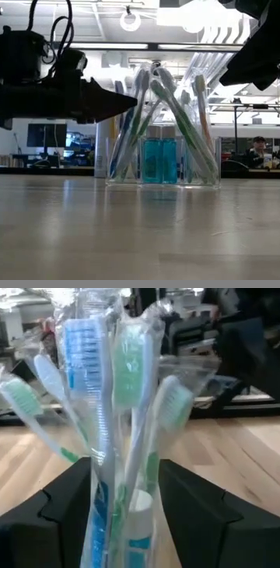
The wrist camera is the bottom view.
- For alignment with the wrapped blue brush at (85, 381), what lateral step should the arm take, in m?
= 0.017 to the left
